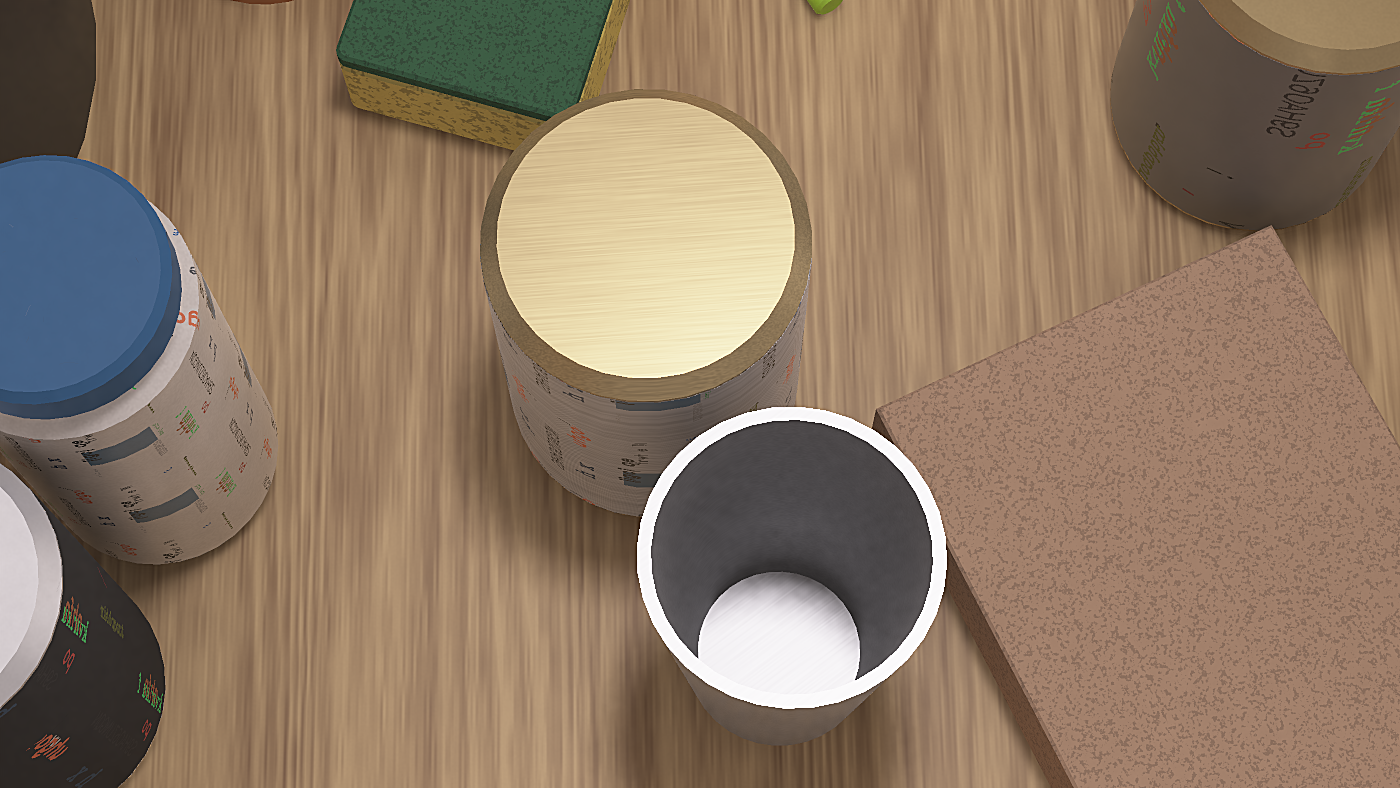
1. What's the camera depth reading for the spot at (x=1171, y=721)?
64.6 centimeters
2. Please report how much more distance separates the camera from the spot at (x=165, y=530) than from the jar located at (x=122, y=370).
9.5 centimeters
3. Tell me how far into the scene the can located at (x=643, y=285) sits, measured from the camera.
59.2 centimeters
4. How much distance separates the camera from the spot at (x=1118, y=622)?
65.3 centimeters
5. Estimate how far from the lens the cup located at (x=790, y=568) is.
67.9 centimeters
